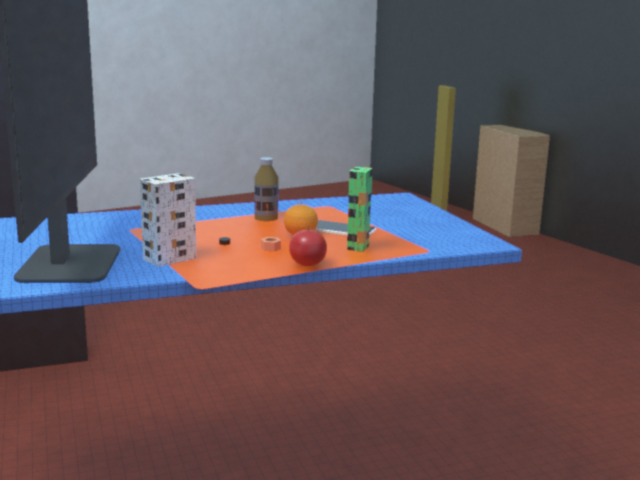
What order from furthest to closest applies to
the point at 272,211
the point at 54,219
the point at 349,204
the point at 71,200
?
the point at 71,200
the point at 272,211
the point at 349,204
the point at 54,219

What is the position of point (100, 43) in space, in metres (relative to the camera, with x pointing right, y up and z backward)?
(-1.317, 1.179, -4.696)

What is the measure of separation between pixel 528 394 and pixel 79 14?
6.292 feet

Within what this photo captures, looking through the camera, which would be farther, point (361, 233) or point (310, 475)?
point (310, 475)

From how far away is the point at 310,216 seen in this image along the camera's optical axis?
175.5cm

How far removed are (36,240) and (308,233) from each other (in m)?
0.62

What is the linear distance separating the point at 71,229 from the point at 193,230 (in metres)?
0.38

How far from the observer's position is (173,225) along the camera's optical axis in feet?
5.12

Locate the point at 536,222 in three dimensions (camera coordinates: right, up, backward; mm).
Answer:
(1275, 103, -4608)

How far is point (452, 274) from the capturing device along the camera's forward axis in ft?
12.85

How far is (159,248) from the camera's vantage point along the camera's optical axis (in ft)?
5.09

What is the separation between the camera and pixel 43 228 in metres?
1.81

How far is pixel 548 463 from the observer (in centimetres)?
230.1

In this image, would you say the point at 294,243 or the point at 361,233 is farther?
the point at 361,233

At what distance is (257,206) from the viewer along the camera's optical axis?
1.91 metres

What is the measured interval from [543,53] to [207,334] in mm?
2608

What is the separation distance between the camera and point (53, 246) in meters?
1.52

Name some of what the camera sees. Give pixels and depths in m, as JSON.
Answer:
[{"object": "nut", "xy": [271, 244], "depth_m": 1.673}, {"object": "box", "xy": [359, 208], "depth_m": 1.664}]
